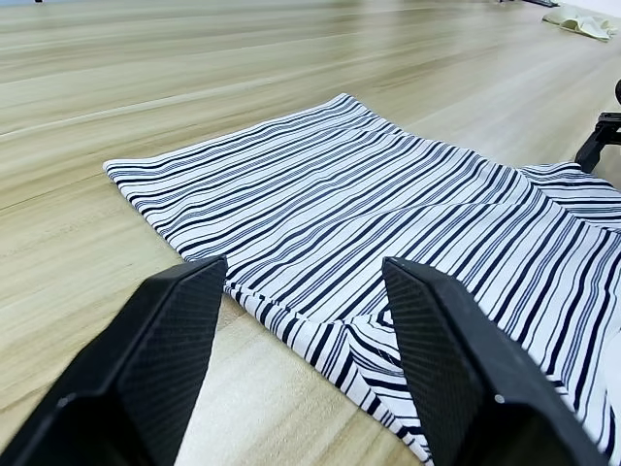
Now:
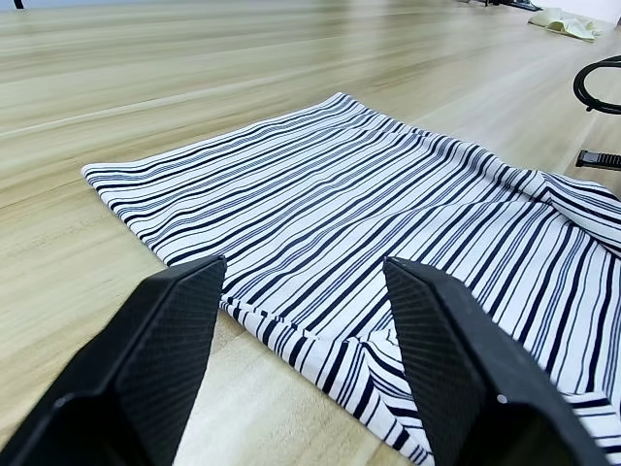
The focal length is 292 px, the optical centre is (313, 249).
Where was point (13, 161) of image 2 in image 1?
[40, 155]
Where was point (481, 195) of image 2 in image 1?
[471, 196]
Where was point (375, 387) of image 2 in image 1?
[354, 362]
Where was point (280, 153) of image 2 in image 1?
[284, 152]
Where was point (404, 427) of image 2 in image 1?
[376, 395]
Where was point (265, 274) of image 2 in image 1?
[264, 263]
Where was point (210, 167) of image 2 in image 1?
[218, 164]
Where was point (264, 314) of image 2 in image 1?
[262, 297]
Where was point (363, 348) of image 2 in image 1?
[346, 329]
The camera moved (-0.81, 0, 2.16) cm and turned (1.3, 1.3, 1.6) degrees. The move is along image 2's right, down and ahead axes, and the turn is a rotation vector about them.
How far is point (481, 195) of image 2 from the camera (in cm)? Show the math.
Match in image 1: (471, 196)
Lens distortion: small
With the camera's turn undone = (471, 196) rotated by (-1.3, -1.3, -1.6) degrees = (461, 199)
Shift in x = 461 - 481 = -20 px
Pixels from centre = 461 - 313 = 148 px
Depth = (focal length * move right - pixels from centre * move ahead) / shift = (292 * (-0.81) - 148 * 2.16) / (-20) = (-236.52 - 319.68) / (-20) = -556.2 / (-20) = 27.8 cm
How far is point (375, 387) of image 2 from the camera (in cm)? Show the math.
Match in image 1: (354, 362)
Lens distortion: small
With the camera's turn undone = (354, 362) rotated by (-1.3, -1.3, -1.6) degrees = (351, 368)
Shift in x = 351 - 375 = -24 px
Pixels from centre = 351 - 313 = 38 px
Depth = (focal length * move right - pixels from centre * move ahead) / shift = (292 * (-0.81) - 38 * 2.16) / (-24) = (-236.52 - 82.08) / (-24) = -318.6 / (-24) = 13.3 cm
